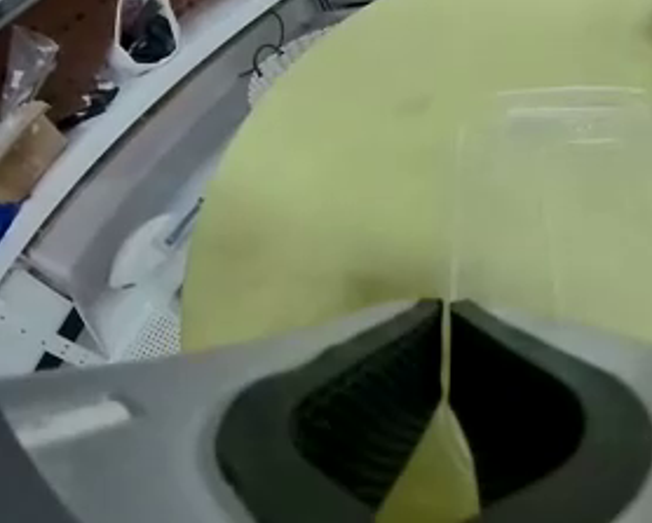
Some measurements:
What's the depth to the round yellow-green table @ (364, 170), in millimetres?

Maybe 202 millimetres.

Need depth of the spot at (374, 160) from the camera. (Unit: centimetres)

About 20 centimetres from the camera.

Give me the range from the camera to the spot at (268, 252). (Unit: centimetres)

Its depth is about 21 centimetres.

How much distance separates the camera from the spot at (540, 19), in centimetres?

Estimated at 19 centimetres.

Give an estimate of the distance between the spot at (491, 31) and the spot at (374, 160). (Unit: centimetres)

15 centimetres

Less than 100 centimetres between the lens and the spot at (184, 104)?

no

